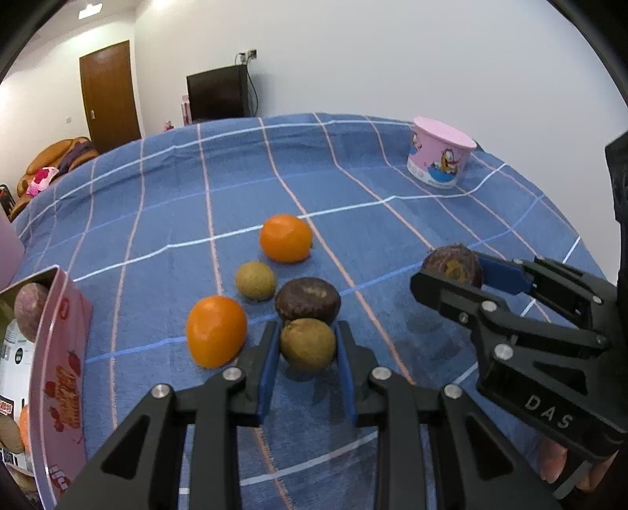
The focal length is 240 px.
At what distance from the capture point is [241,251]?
0.190 m

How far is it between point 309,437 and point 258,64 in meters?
1.734

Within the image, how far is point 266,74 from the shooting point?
1115 mm

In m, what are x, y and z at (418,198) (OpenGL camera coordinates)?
(0.138, 0.086, -0.266)

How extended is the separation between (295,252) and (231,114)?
1610 mm

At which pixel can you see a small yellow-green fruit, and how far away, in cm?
[308,343], 10.3 cm

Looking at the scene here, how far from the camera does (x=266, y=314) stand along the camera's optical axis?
0.151 m

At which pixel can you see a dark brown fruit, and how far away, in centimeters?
(306, 299), 13.1 centimeters

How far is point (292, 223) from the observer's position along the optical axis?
0.171m

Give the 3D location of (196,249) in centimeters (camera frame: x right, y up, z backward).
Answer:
(-9.5, 1.6, -19.0)

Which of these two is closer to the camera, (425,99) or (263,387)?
(263,387)

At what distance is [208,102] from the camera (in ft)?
4.449

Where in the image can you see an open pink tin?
[59,377]

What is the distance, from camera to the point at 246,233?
8.13 inches

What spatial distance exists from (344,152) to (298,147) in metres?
0.069

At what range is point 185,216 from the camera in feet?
0.729

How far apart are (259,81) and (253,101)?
6.37 inches

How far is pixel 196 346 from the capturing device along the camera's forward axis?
11.1 cm

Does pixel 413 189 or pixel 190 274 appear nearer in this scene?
pixel 190 274
